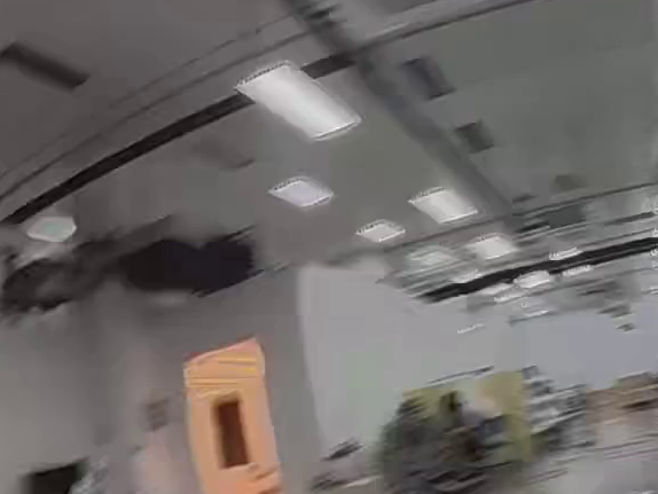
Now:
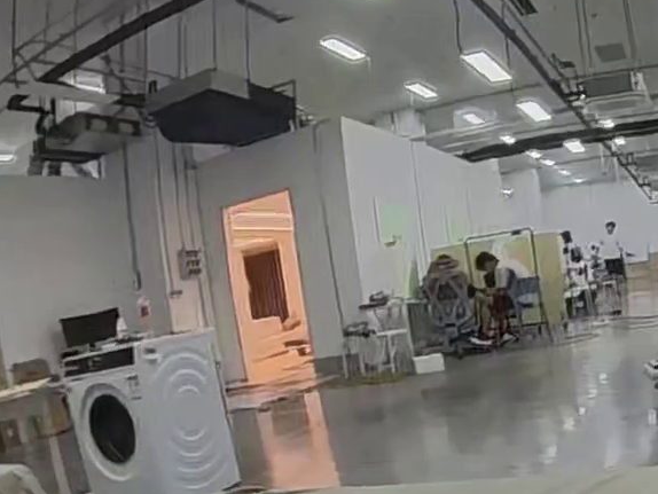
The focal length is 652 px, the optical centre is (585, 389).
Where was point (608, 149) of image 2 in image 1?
[566, 280]
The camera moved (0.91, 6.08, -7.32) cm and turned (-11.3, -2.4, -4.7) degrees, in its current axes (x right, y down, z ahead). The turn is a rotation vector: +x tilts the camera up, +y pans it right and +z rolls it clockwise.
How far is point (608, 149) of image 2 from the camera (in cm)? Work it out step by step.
Match in image 1: (566, 280)
Lens distortion: too large to triangulate
Depth by eye ≈ 768.8 cm
